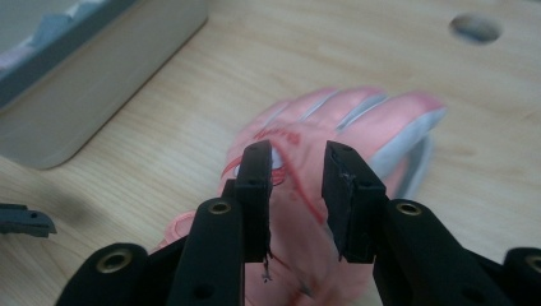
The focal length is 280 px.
Of the two, pixel (468, 123) and pixel (334, 54), the farther is pixel (334, 54).
Comparing pixel (207, 17) with pixel (189, 158), the nearer to the camera is pixel (189, 158).
Comparing pixel (514, 80) and pixel (264, 190), the more distant object is pixel (514, 80).
The z-distance from the camera to pixel (144, 50) is 0.258 m.
Straight-line distance, pixel (144, 50) to pixel (334, 54): 0.188 m.
